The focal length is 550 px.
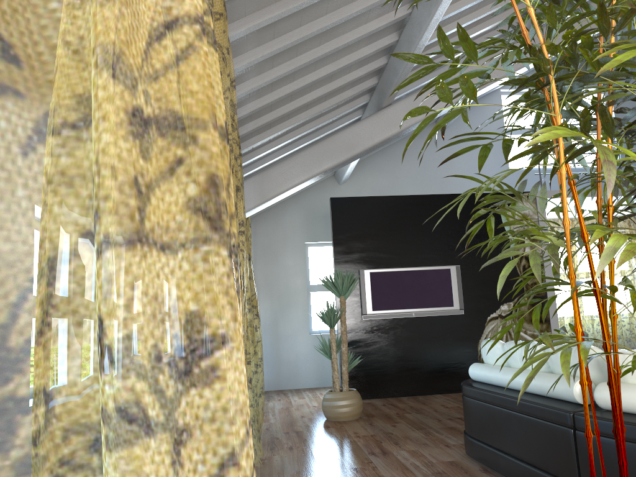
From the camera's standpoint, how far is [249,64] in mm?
3733

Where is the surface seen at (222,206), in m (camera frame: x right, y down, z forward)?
(-1.90, -0.63, 10.90)

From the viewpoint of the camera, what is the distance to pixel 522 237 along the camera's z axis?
1.68 metres

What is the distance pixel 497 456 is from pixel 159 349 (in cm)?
932

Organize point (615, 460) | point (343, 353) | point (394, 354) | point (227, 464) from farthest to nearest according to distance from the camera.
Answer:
1. point (227, 464)
2. point (394, 354)
3. point (343, 353)
4. point (615, 460)

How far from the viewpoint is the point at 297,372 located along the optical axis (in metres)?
8.49

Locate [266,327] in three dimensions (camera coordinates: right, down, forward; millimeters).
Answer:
(-805, 1384, 8554)

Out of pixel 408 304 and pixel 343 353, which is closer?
pixel 343 353

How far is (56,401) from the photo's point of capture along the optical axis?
1123 centimetres

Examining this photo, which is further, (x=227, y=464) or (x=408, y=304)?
(x=227, y=464)

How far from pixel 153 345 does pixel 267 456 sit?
7.99 m

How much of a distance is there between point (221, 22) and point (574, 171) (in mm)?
7456

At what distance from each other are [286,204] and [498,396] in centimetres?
603

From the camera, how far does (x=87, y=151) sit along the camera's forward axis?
1233cm

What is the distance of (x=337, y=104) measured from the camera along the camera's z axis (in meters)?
5.59

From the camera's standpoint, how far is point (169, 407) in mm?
11385

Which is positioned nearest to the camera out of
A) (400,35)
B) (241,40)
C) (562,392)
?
(562,392)

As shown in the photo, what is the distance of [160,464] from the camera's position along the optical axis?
1099 centimetres

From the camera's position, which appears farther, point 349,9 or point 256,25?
point 349,9

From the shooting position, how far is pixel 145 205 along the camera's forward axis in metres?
11.0

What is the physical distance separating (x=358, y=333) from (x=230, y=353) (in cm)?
538

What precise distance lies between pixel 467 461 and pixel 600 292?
2.54 metres

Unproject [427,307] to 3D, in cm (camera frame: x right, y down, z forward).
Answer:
(141, 89, 711)
